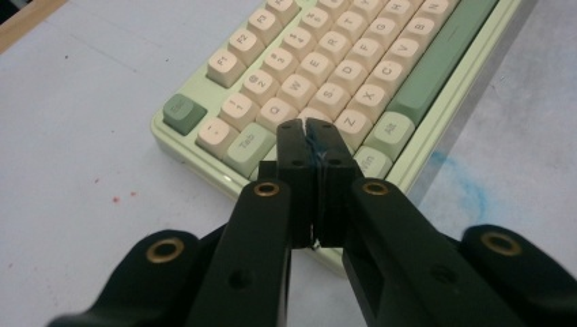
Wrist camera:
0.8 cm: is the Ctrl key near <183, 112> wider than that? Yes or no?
yes
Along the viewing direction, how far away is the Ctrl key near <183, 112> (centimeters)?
16.1 cm
